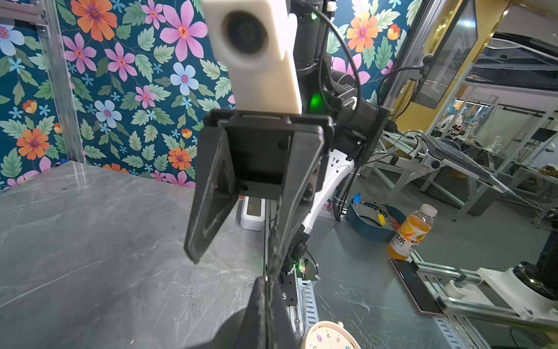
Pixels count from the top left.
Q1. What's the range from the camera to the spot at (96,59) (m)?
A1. The spot at (96,59) sits about 0.596 m away.

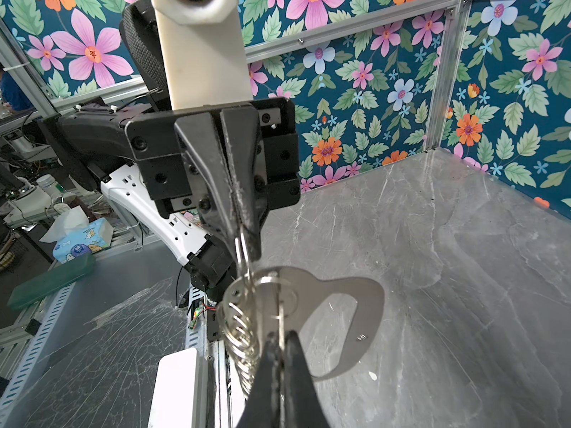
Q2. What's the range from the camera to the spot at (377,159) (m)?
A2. The spot at (377,159) sits about 0.858 m away.

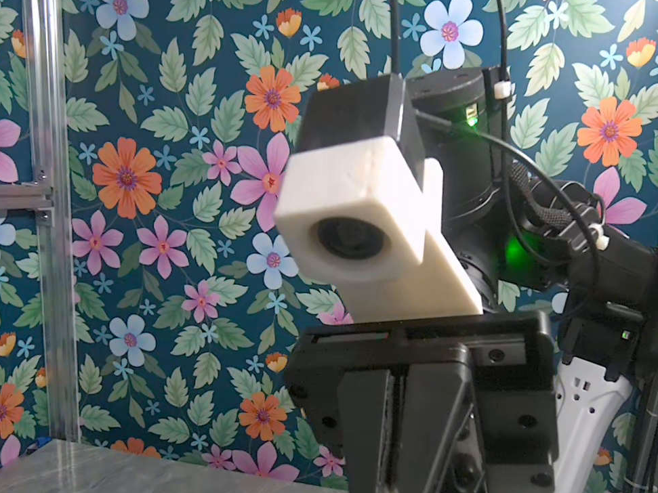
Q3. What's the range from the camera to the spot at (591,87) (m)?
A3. The spot at (591,87) sits about 0.628 m away.

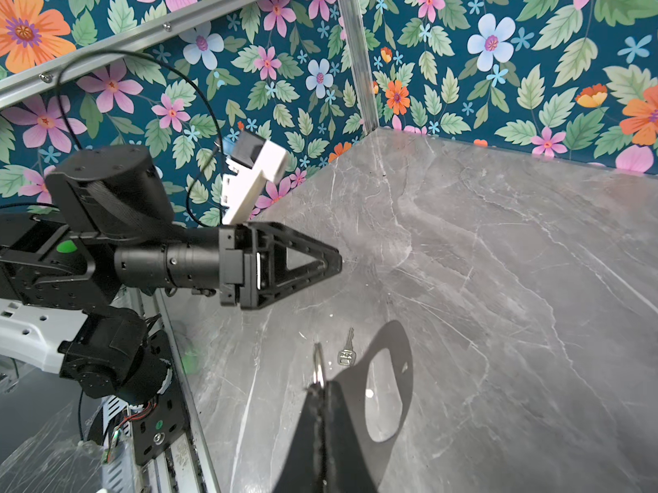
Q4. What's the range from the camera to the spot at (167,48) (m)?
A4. The spot at (167,48) sits about 0.531 m away.

